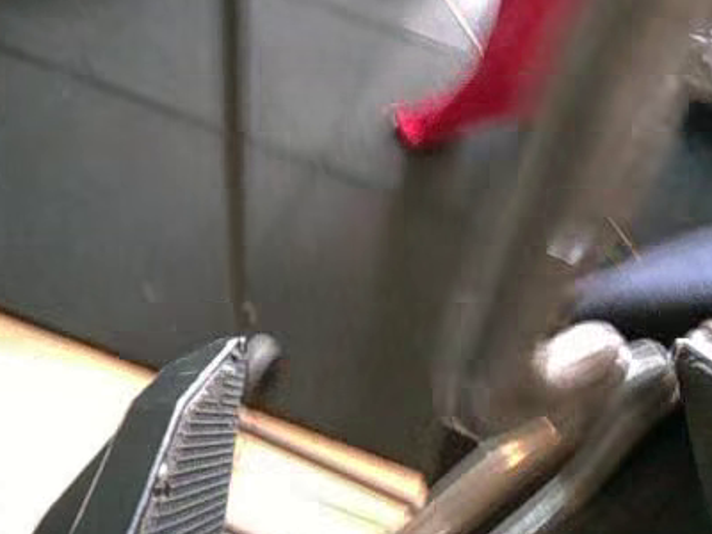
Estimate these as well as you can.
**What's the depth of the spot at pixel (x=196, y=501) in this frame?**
The camera is separated from the spot at pixel (x=196, y=501) by 8.5 cm.

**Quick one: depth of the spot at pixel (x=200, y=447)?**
Seen from the camera, the spot at pixel (x=200, y=447) lies at a depth of 9.0 cm.

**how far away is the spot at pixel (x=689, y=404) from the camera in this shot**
The spot at pixel (x=689, y=404) appears at a camera distance of 10.1 cm.

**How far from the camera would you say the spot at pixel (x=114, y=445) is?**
The spot at pixel (x=114, y=445) lies at roughly 8.2 cm from the camera.

